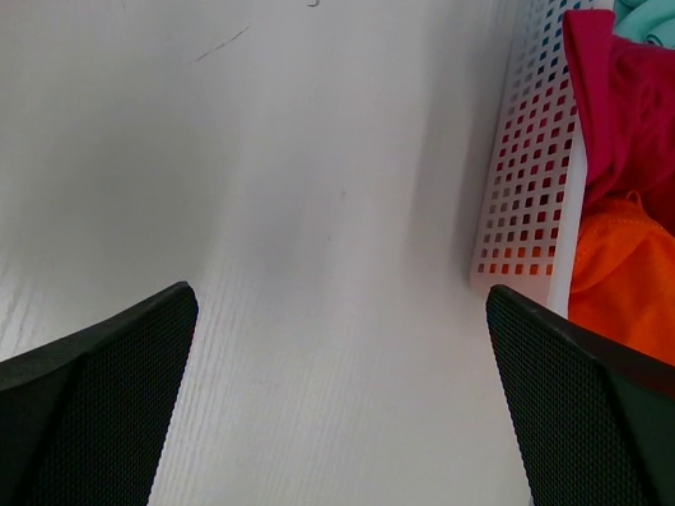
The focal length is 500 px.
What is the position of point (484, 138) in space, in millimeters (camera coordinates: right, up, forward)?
(110, 85, 366)

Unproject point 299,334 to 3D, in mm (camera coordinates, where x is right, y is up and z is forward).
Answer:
(-22, -48, 300)

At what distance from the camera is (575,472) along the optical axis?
0.09 m

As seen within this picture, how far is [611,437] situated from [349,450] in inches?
10.26

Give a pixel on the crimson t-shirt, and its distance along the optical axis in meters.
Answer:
[664,122], 0.268 meters

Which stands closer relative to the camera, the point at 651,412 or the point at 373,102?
the point at 651,412

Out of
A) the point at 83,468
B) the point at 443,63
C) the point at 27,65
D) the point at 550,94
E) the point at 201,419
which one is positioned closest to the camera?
the point at 83,468

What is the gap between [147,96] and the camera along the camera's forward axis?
0.831ft

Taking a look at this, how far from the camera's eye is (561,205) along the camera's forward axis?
272 mm

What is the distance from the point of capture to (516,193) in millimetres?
317

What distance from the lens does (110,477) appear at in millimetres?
100

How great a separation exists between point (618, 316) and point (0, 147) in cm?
32.2

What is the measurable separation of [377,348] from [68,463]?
0.830ft

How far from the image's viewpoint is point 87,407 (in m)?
0.09

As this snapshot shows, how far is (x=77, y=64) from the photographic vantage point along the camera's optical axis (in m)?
0.24

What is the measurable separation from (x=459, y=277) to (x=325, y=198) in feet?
0.39

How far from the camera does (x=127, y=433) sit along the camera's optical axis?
108mm

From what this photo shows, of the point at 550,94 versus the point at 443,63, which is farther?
the point at 443,63
